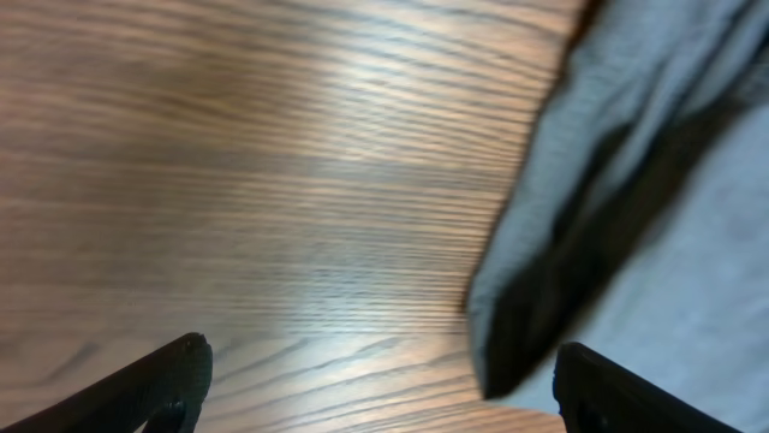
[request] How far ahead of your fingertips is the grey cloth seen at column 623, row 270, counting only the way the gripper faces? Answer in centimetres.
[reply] 10.6 cm
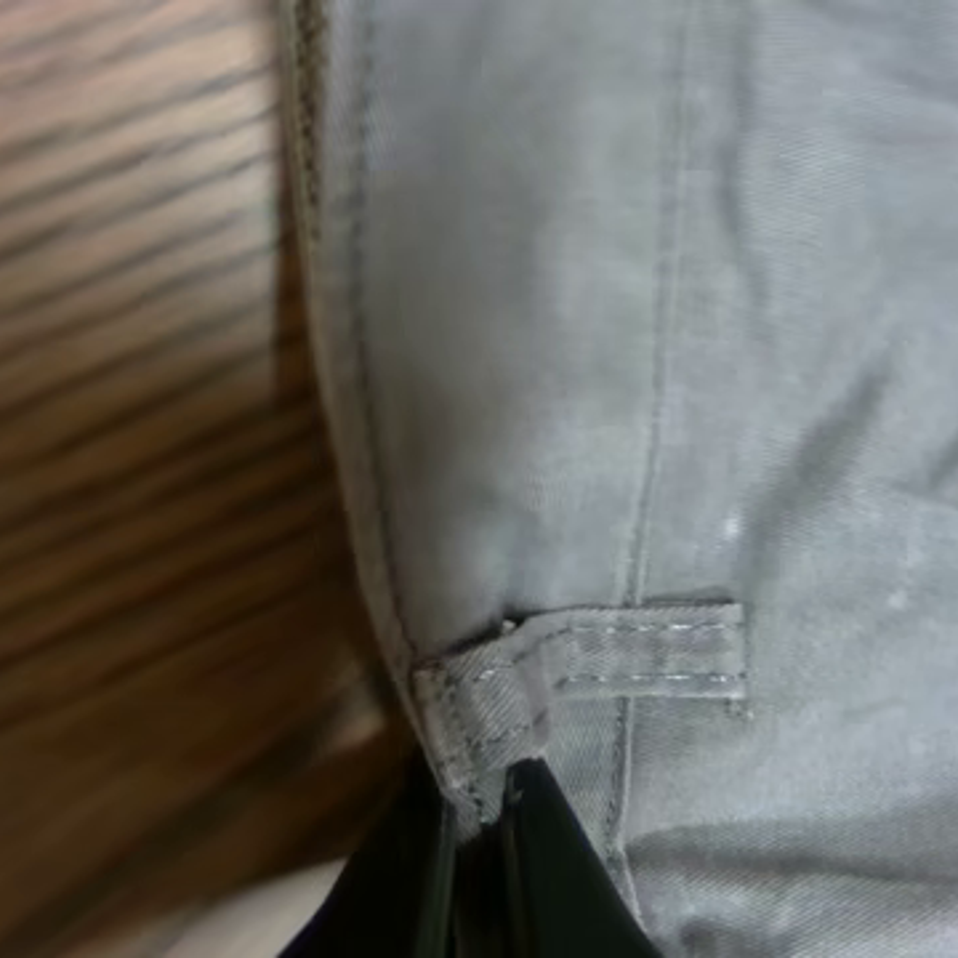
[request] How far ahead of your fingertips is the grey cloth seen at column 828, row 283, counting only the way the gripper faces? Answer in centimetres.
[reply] 3.5 cm
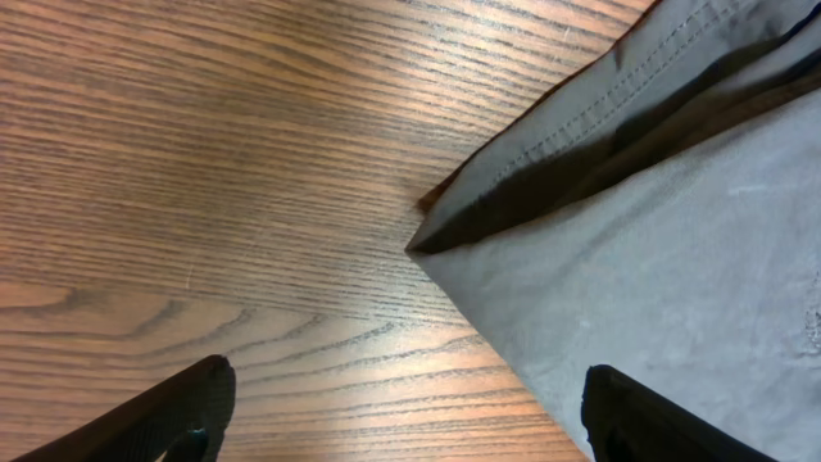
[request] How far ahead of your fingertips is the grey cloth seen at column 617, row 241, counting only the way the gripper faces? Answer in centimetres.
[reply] 9.7 cm
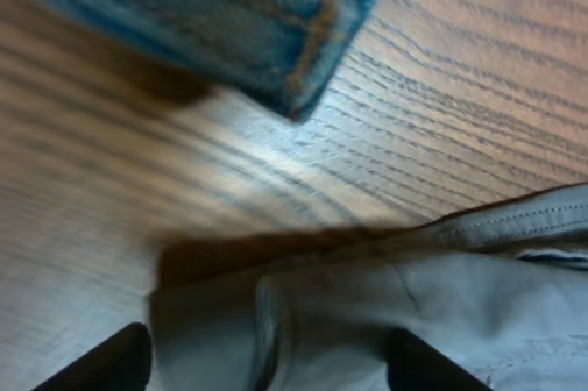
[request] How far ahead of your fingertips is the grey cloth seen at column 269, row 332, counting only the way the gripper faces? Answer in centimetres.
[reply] 0.7 cm
